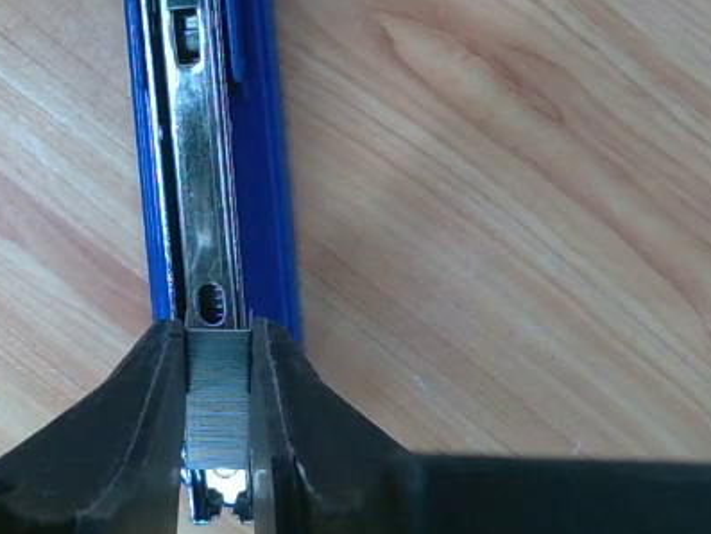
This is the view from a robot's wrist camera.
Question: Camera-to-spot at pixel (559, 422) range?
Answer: Around 0.202 m.

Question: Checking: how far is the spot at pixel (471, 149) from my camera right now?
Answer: Around 0.185 m.

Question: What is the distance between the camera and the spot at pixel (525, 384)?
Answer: Around 0.199 m.

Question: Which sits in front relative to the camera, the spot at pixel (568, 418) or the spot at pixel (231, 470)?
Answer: The spot at pixel (231, 470).

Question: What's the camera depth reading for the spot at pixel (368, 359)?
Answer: Around 0.196 m.

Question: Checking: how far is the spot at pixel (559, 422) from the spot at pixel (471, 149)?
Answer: Around 0.071 m.

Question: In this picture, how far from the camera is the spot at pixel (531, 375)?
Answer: Around 0.199 m.

